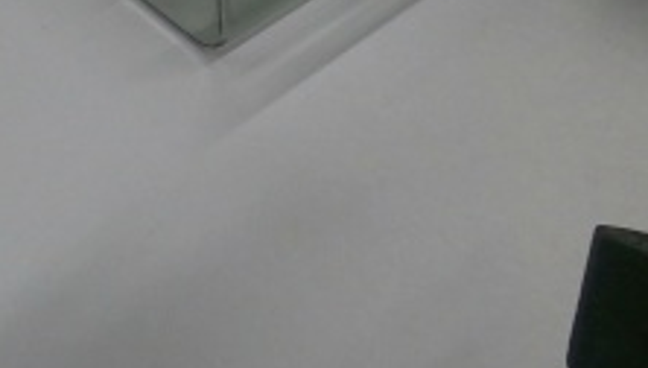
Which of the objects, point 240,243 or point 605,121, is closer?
point 240,243

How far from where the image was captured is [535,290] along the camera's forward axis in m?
0.17

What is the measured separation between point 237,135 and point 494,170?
0.07 meters

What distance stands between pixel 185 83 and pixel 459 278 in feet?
0.32

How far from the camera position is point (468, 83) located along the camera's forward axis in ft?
0.67

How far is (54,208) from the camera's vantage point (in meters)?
0.16

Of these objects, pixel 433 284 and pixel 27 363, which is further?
pixel 433 284

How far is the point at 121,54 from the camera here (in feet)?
0.65

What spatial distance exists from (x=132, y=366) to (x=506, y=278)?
0.310ft

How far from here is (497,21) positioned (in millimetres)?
219

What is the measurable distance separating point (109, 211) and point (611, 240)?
0.12 meters

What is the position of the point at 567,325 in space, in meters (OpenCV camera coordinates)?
(0.057, 0.034, 0.160)

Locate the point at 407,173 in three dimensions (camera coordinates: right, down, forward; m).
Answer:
(0.022, -0.002, 0.182)

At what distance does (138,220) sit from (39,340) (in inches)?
1.60

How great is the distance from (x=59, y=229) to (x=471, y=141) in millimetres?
117

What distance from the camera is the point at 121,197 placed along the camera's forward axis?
16.8 centimetres

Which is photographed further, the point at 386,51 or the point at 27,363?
the point at 386,51

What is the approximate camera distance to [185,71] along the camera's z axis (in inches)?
7.73

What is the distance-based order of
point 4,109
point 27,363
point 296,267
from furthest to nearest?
point 4,109
point 296,267
point 27,363

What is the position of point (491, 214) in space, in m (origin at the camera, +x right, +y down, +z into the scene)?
(0.043, 0.009, 0.176)

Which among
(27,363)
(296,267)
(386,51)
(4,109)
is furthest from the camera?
(386,51)

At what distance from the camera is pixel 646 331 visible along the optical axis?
86mm

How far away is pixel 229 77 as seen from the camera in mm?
197
